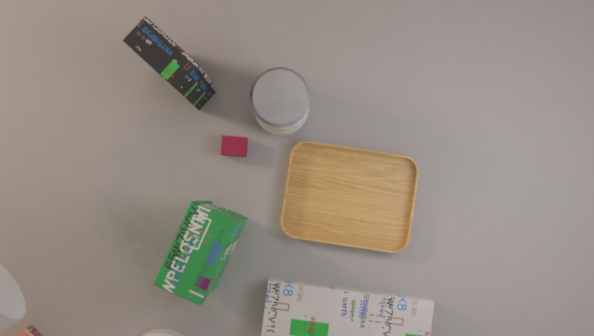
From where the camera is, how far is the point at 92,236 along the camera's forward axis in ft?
2.980

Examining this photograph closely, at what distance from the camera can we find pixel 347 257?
0.910 meters

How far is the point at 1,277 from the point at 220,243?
224mm

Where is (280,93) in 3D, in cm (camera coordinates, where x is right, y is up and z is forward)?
(-2.0, 9.0, 80.8)

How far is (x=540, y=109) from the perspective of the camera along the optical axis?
920mm

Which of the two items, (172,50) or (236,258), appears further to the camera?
(236,258)

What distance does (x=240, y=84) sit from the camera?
919mm

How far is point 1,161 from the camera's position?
912 mm

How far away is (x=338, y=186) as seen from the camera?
2.988 ft

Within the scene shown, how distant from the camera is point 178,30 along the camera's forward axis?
922 mm

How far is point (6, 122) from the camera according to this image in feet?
3.001

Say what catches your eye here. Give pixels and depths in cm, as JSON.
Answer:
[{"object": "block", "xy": [234, 146], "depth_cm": 89.3}, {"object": "box", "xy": [200, 250], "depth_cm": 74.7}, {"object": "can", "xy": [280, 100], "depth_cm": 80.8}]

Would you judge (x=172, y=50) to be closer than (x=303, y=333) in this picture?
Yes

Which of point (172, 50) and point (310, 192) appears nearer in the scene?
point (172, 50)

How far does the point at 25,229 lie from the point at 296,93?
41.9 centimetres

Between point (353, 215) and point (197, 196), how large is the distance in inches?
8.41

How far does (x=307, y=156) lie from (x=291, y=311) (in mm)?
208

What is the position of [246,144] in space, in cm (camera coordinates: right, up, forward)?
(-6.7, 3.1, 89.9)
